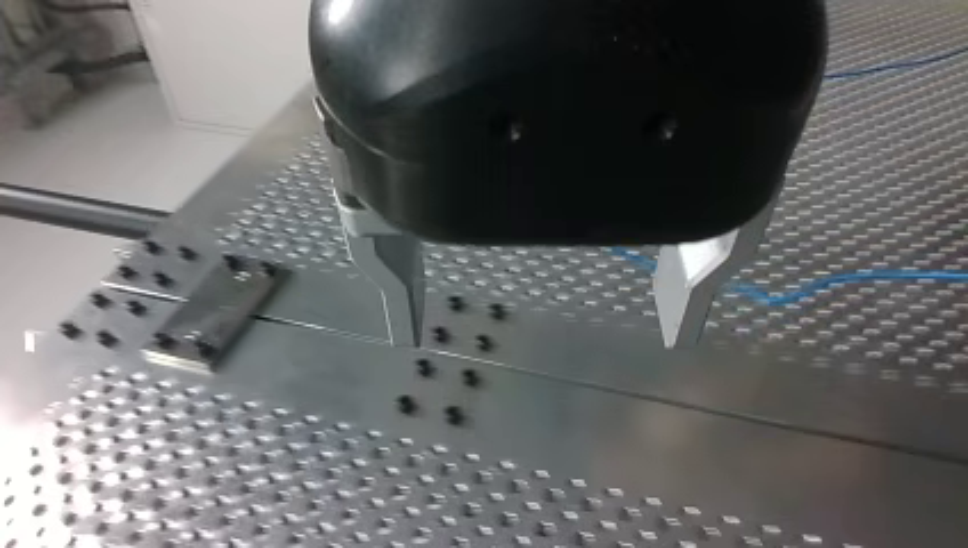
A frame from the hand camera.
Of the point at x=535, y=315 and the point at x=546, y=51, the point at x=535, y=315 is lower.
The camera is 13 in above the table.
